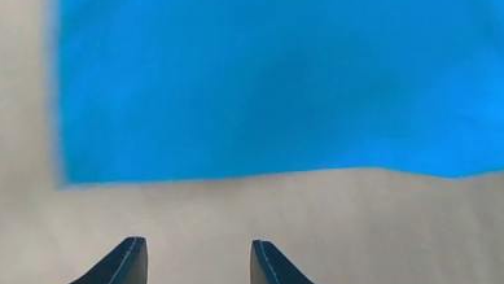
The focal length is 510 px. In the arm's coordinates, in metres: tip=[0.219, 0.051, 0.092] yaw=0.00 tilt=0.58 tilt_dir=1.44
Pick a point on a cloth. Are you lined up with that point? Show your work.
Cloth: at (253, 26)
Going straight down, the gripper lands at: (183, 177)
Error right in the picture ≈ 0.028 m
Error up in the picture ≈ 0.065 m
Picture right, in the arm's axes = (cos(yaw), sin(yaw)) = (cos(0.00), sin(0.00)) = (1.000, 0.000)
Picture up, in the arm's axes = (-sin(yaw), cos(yaw)) = (0.000, 1.000)
Move = error right × picture right + error up × picture up = 0.028 × (1.000, 0.000) + 0.065 × (0.000, 1.000) = (0.028, 0.065) m
Goal = tip + move = (0.219, 0.051) + (0.028, 0.065) = (0.247, 0.116) m
Distance to move = √(0.028² + 0.065²) = 0.071 m
Lined up (within 0.02 m)? 0.071 ≥ 0.02, so no
